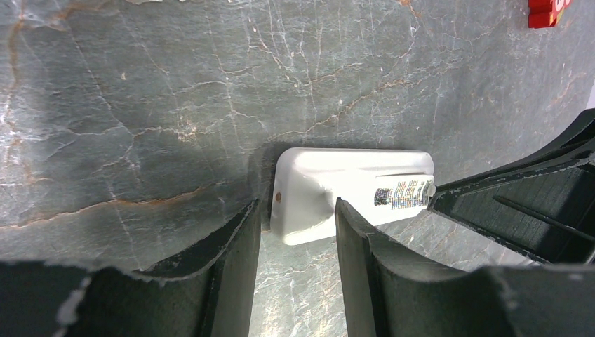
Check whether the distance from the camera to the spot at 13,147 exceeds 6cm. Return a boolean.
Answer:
true
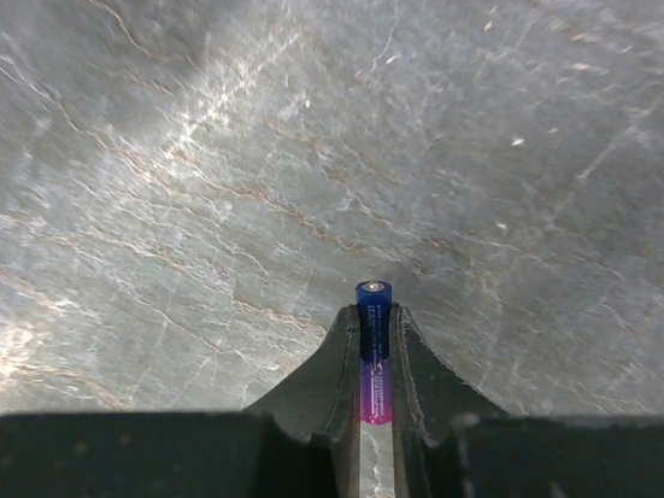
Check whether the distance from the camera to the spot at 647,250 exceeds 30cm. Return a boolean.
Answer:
false
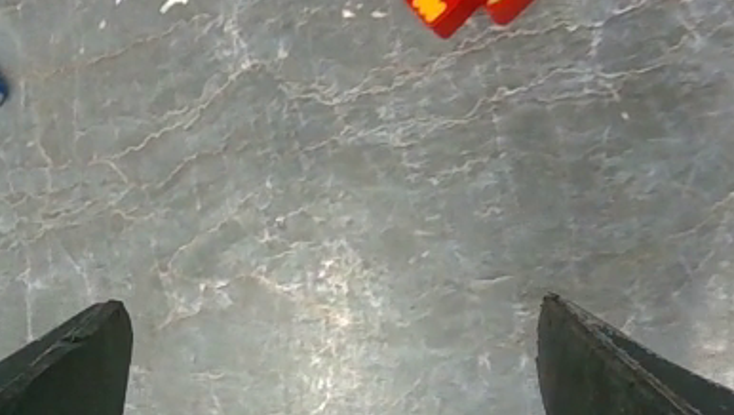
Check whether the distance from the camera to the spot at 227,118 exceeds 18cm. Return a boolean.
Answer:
true
